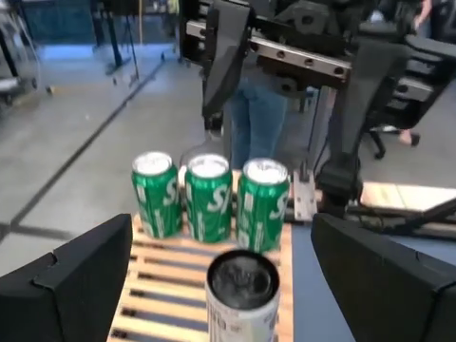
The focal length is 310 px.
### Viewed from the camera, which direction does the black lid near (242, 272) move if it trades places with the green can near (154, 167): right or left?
left

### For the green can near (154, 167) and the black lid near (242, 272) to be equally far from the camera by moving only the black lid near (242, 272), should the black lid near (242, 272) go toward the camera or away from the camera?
away from the camera

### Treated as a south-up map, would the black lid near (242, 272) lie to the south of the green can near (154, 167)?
no

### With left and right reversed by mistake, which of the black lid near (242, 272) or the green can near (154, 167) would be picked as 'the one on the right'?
the green can

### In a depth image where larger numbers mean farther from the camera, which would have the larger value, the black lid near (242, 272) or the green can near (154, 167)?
the green can

